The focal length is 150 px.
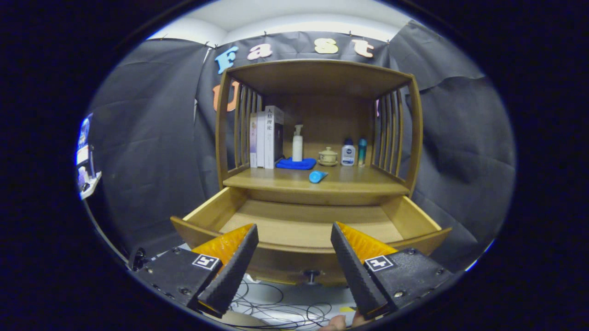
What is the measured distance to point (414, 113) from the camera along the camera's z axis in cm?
27.8

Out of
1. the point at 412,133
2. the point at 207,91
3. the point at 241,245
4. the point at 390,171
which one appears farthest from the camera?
the point at 207,91

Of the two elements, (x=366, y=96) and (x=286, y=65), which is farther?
(x=366, y=96)

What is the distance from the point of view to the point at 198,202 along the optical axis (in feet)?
3.71

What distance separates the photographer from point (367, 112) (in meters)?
0.60

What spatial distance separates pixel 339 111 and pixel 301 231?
0.58 metres

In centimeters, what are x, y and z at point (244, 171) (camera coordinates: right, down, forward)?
(-19.2, 1.7, 49.8)

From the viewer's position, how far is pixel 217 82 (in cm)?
94.6

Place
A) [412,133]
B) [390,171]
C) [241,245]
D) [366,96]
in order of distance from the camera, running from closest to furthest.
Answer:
[241,245]
[412,133]
[390,171]
[366,96]

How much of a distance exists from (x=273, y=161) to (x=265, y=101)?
0.36 metres

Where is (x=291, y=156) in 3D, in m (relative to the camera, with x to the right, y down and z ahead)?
(-0.032, -0.058, 0.703)

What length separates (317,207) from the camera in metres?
0.48

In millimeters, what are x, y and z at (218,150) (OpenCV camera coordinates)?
(-216, -53, 357)

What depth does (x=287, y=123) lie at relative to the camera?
661mm

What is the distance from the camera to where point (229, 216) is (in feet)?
1.22

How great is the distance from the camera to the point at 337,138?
0.65m

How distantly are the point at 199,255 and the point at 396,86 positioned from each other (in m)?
0.62

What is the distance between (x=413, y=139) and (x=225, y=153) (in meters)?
0.53

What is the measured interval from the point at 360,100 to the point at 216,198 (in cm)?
71.9

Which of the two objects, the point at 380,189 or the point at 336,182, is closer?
the point at 380,189

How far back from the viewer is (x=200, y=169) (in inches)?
44.25

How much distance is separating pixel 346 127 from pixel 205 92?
1.21 meters

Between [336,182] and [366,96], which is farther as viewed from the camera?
[366,96]
